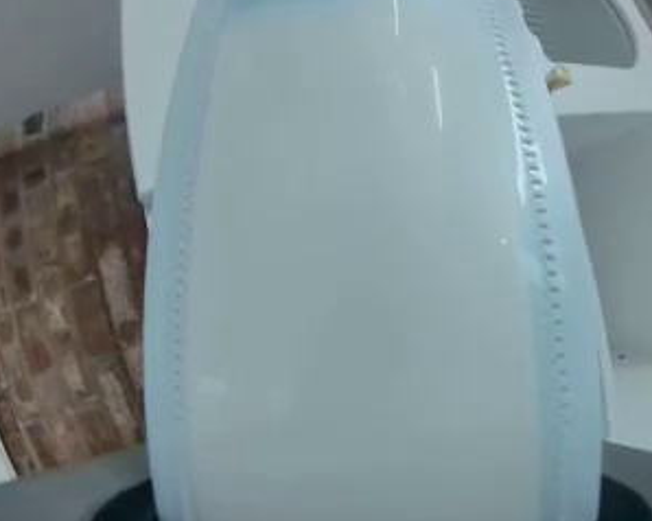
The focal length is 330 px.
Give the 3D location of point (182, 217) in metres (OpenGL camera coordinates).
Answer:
(-0.034, 0.010, -0.077)

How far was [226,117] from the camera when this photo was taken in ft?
0.256

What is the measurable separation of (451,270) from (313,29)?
2.77 inches

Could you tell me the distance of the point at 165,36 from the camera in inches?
7.50

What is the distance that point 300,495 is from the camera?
6.2 centimetres

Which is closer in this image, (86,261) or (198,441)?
(198,441)

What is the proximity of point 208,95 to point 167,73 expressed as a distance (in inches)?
5.92

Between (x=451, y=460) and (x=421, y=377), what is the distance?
19mm

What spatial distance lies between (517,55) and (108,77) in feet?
1.742

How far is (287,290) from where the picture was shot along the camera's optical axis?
0.069 metres

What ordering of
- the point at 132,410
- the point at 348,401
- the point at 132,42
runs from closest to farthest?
the point at 348,401 < the point at 132,42 < the point at 132,410

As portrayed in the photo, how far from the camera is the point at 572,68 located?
238mm

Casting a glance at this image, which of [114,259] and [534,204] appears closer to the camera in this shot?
[534,204]

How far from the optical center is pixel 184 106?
81mm

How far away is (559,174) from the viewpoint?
6.5 centimetres

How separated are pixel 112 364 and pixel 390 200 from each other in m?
0.554

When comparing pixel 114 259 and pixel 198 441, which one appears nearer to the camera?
pixel 198 441

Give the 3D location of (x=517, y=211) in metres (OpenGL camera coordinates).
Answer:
(0.041, 0.011, -0.064)

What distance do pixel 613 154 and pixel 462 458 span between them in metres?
0.600

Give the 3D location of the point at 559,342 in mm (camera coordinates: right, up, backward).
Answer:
(49, -18, -59)

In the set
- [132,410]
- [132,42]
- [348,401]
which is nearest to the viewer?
[348,401]

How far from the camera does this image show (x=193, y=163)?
0.255 ft

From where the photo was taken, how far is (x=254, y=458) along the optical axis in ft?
0.212
